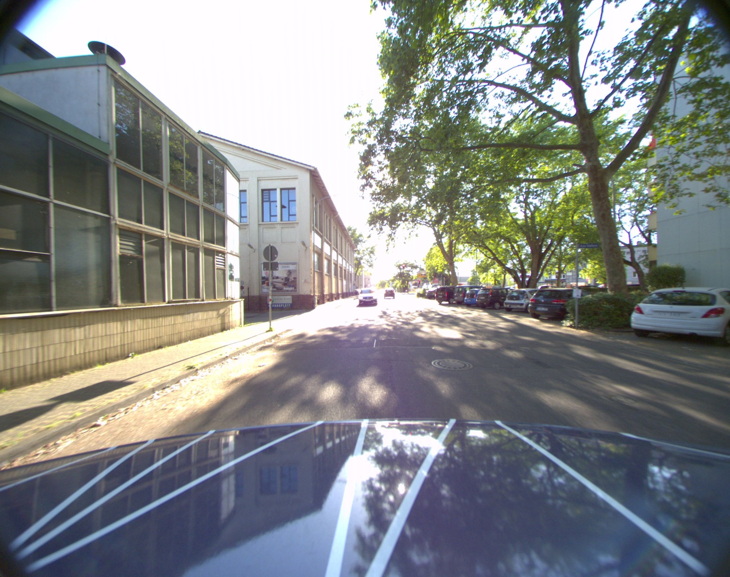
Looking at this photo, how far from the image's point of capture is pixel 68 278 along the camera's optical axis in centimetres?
542

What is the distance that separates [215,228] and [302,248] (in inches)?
446

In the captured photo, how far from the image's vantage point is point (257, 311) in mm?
20597

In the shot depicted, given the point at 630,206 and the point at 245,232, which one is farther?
the point at 630,206

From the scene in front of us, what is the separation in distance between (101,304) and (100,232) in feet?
4.95

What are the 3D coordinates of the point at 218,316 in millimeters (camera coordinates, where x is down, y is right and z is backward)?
(888, -5142, -8923)

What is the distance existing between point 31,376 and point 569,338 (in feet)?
44.4

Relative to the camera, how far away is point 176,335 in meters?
7.03

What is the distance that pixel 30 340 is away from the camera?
4.09 m

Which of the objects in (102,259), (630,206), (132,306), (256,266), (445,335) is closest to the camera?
(102,259)

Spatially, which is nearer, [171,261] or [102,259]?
[102,259]

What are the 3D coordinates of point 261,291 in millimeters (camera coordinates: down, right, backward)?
(-1, -8465, -20637)

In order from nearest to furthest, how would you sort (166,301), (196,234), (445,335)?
(166,301) < (196,234) < (445,335)

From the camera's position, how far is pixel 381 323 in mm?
13189

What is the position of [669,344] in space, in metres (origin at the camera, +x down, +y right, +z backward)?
(1.41, 8.09, -6.83)

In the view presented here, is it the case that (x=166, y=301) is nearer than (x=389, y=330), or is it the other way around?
(x=166, y=301)

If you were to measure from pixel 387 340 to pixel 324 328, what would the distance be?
3771 millimetres

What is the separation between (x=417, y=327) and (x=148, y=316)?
370 inches

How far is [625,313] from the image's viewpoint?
9268mm

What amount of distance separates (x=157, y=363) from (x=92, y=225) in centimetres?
318

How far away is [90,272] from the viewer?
5.29 m

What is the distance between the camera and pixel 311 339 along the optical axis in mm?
9014

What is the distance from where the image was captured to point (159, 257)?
668 cm
